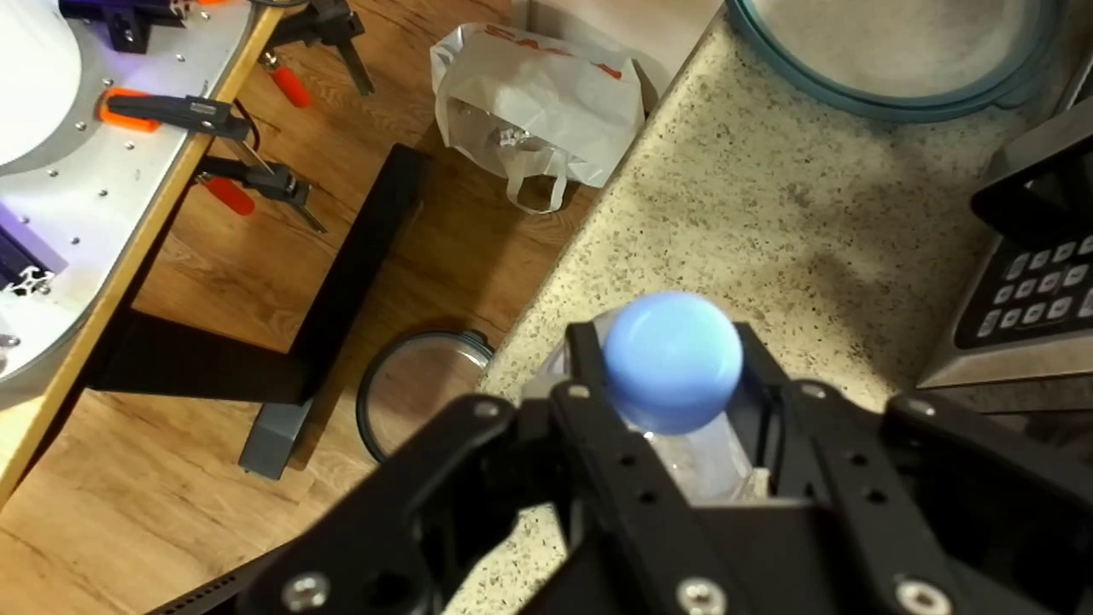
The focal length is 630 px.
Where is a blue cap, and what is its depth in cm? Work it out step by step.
Pixel: (673, 353)
Edge pixels: (666, 292), (682, 433)
Size in the image = sqrt((682 - 666)^2 + (433 - 292)^2) = 142 px
Actual size ≈ 3.5 cm
Distance = focal length * actual size / size in the image = 630 * 3.5 / 142 = 15.5 cm
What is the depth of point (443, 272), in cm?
125.4
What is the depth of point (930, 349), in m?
0.411
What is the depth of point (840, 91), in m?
0.428
